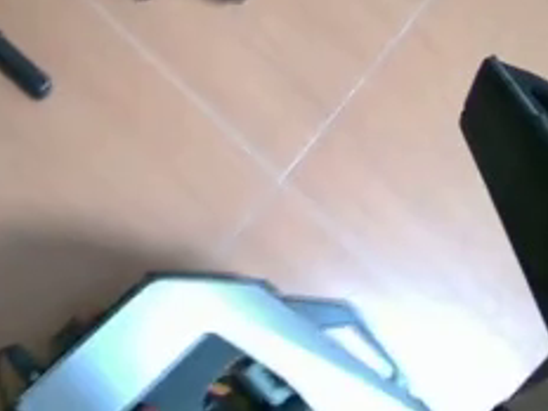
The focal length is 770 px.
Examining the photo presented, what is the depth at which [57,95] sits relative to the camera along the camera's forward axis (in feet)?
4.02

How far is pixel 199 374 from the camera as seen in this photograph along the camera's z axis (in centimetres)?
102.2

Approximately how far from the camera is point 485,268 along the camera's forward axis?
4.790ft

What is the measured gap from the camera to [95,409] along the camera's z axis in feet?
3.14

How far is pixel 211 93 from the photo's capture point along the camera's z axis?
1.32 m

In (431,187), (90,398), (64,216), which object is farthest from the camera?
(431,187)

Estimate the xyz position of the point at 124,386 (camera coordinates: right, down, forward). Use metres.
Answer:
(-0.189, 0.224, 0.974)

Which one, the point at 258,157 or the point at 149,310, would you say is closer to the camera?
the point at 149,310

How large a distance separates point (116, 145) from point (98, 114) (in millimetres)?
60

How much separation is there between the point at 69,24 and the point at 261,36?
340 millimetres

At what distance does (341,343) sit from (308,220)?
29.9 centimetres

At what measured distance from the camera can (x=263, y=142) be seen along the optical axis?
4.405ft

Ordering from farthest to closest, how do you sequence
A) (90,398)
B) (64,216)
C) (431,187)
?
(431,187) > (64,216) > (90,398)

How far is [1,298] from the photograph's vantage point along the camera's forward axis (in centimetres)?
115.7

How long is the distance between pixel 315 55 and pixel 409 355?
536 millimetres

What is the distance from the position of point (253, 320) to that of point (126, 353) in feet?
0.56

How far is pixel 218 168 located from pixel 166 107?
0.14m

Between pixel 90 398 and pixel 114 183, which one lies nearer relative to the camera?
pixel 90 398

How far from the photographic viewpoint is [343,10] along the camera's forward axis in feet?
4.71

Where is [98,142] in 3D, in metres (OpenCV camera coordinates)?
(-0.288, -0.102, 1.240)

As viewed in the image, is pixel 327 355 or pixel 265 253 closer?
pixel 327 355

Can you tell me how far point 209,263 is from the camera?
1282mm

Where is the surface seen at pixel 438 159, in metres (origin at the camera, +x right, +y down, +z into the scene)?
(0.285, -0.087, 1.457)
